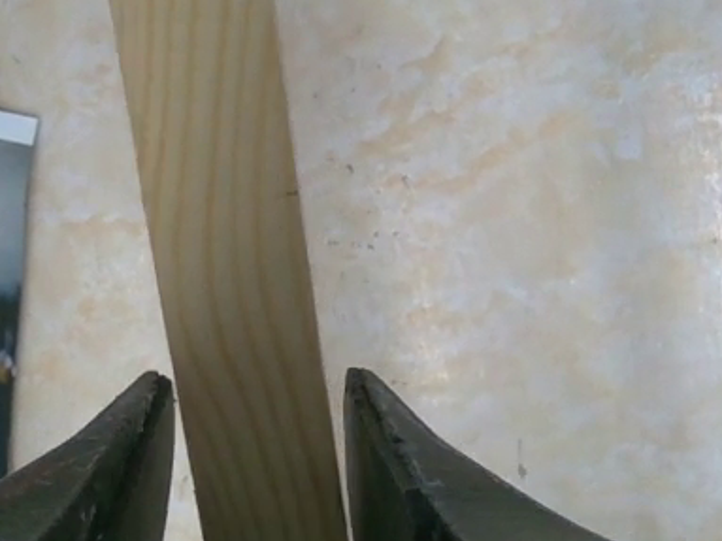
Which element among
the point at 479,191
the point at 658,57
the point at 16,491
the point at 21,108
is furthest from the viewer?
the point at 21,108

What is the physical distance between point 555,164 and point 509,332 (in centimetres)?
8.7

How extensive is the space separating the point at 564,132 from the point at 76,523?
35.7 cm

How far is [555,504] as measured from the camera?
1.436 feet

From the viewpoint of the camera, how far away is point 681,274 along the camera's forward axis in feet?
1.32

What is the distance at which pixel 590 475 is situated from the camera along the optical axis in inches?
16.94

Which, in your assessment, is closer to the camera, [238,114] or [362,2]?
[238,114]

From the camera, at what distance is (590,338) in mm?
417

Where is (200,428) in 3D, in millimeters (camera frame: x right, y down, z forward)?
(-25, 25, 127)

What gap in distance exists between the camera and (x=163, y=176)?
0.12 meters

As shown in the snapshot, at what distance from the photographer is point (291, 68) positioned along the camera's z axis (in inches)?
16.60

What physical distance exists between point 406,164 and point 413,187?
0.01 m

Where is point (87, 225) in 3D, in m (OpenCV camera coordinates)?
(-0.161, -0.027, 0.466)

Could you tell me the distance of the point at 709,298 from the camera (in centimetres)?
40.2

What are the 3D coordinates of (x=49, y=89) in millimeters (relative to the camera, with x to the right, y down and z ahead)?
(-180, -104, 454)

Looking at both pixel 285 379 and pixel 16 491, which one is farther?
pixel 285 379

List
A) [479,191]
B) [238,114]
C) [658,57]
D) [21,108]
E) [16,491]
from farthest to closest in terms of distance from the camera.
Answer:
[21,108]
[479,191]
[658,57]
[238,114]
[16,491]

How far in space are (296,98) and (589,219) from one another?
0.16m

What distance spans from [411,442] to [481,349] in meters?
0.33

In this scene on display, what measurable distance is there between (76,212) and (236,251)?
37.7cm

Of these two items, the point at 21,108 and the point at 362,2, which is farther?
the point at 21,108

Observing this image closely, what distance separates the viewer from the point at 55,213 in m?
0.47

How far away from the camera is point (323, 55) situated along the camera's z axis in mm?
417
